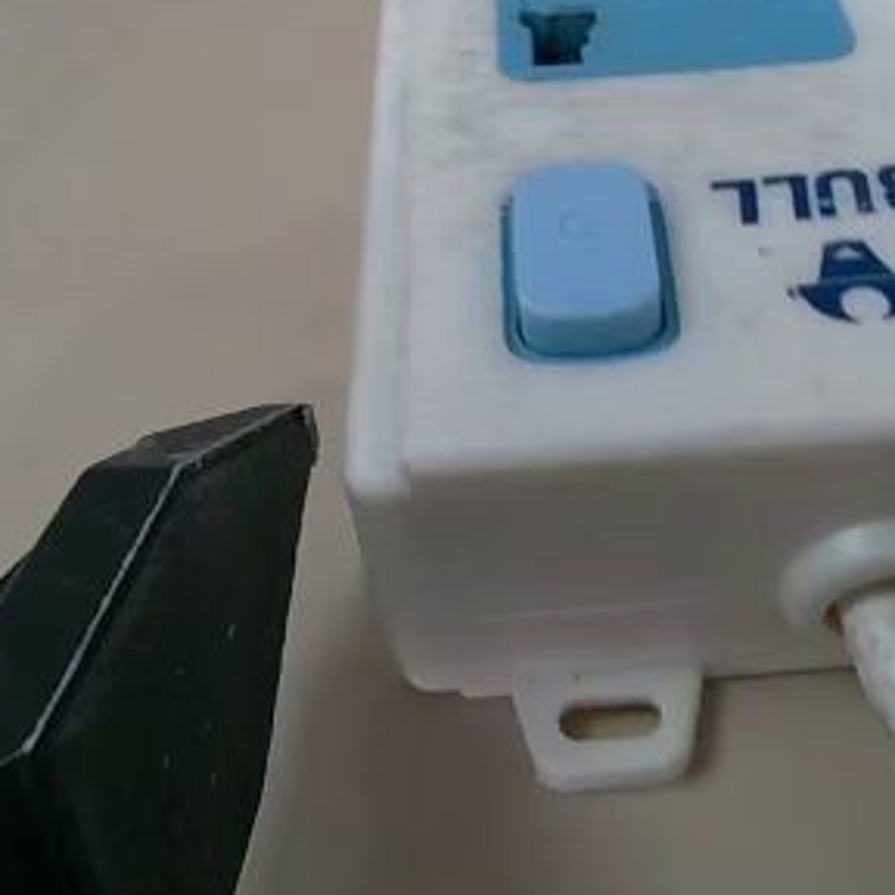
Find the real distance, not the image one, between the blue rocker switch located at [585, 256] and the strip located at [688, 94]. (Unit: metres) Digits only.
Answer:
0.024
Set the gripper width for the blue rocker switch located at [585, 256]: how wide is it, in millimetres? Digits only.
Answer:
12
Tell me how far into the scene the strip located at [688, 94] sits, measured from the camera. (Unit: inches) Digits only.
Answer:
4.2
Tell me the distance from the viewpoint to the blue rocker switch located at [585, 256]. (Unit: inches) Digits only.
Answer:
3.5
